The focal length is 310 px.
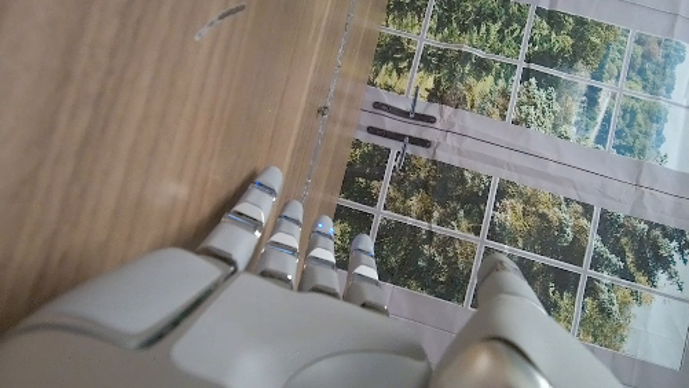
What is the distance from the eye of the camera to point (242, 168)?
17.4 cm

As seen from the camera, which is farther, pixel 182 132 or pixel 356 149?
pixel 356 149

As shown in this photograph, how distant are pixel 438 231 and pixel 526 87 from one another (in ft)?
1.018

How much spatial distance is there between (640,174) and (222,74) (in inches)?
28.53

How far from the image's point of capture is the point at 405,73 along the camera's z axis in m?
0.606

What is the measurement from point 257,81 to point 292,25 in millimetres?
52

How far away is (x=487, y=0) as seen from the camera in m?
0.614

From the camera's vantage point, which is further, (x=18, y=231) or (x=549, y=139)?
(x=549, y=139)

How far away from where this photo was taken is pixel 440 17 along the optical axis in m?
0.619

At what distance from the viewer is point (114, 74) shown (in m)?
0.091

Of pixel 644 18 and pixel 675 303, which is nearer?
pixel 675 303

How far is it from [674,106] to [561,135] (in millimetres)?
222

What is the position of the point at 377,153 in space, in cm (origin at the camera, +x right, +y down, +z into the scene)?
(6.5, -7.0, 58.7)

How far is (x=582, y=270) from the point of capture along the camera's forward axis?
0.519 m

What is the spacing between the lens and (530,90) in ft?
1.886

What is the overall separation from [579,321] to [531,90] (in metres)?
0.410

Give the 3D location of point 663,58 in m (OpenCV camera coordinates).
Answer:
(0.617, -0.242, 0.557)

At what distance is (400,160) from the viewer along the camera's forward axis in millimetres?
580

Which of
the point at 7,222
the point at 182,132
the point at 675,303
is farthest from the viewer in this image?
the point at 675,303

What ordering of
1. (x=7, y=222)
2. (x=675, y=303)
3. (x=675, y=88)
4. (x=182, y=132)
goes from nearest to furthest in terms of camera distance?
(x=7, y=222), (x=182, y=132), (x=675, y=303), (x=675, y=88)

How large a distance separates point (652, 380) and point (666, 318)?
4.18 inches

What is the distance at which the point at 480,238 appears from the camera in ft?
1.781

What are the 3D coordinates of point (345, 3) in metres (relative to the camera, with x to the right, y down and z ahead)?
(0.003, -0.171, 0.316)
